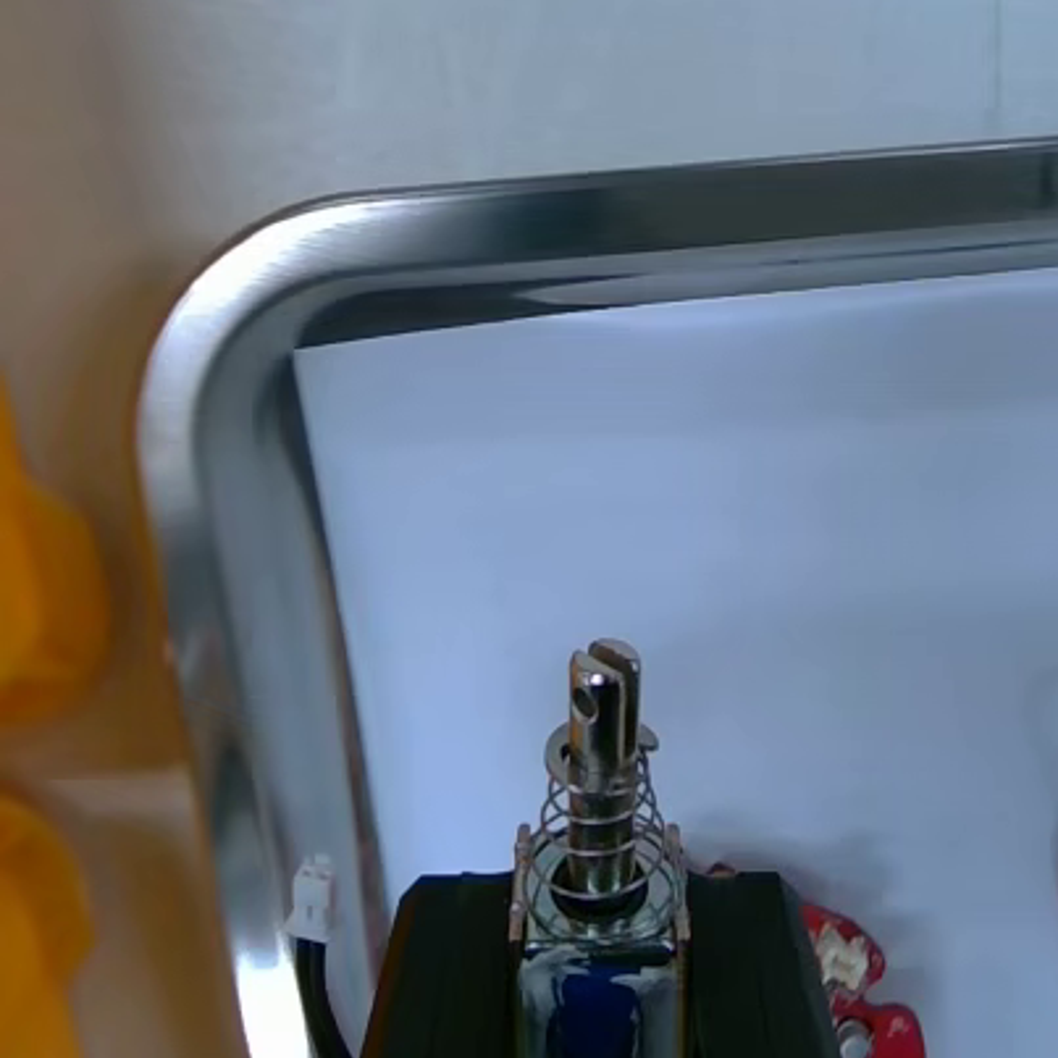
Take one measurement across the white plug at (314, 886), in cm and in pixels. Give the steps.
Real size ≈ 1.4 cm
Edge pixels: (307, 939), (319, 856)
Size in pixels = sqrt((319 - 307)^2 + (939 - 856)^2) = 84 px
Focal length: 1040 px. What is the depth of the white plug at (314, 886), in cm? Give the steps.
Distance from the camera = focal length * real size / size in pixels = 1040 * 1.4 / 84 = 17.3 cm
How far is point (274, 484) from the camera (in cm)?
17.6
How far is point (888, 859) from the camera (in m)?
0.213
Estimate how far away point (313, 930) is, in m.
0.183
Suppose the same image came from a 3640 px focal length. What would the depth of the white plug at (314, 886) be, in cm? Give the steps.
Distance from the camera = focal length * real size / size in pixels = 3640 * 1.4 / 84 = 60.7 cm
